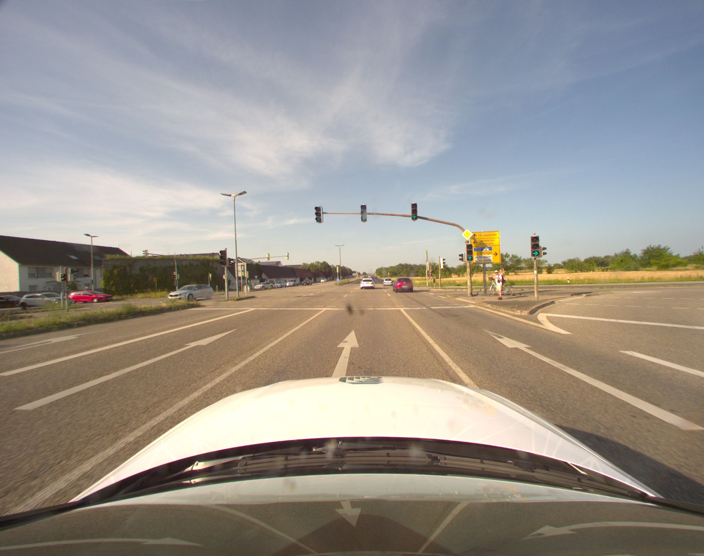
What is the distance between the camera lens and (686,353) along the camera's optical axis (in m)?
5.14

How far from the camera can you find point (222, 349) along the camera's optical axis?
5.86m

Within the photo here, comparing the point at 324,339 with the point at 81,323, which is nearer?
the point at 324,339

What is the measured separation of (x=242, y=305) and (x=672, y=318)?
1923cm

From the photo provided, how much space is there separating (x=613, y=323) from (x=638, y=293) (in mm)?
15398

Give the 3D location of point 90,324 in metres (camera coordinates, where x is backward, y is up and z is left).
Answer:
(-9.31, -1.68, 9.44)

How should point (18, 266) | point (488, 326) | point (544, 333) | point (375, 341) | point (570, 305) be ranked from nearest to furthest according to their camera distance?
point (375, 341) < point (544, 333) < point (488, 326) < point (570, 305) < point (18, 266)

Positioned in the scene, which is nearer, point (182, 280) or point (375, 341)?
point (375, 341)

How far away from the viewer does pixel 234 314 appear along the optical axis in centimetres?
1168

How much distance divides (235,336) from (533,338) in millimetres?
7700

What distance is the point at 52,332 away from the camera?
26.3 ft

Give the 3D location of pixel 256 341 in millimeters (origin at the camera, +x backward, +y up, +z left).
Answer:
(-6499, -1597, 2471)

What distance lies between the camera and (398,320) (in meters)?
9.62

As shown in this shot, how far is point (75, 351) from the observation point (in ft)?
18.9

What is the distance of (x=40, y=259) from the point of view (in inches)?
1608

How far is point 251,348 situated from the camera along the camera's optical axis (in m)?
5.92

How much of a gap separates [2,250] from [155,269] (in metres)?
17.8

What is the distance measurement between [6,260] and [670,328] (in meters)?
66.6

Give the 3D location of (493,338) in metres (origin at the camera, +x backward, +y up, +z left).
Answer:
(-6.55, -1.54, -3.39)

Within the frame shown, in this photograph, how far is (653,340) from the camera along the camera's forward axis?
610 cm

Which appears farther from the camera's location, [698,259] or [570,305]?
[698,259]

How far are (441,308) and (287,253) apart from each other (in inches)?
1359

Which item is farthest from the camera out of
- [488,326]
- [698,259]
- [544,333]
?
[698,259]
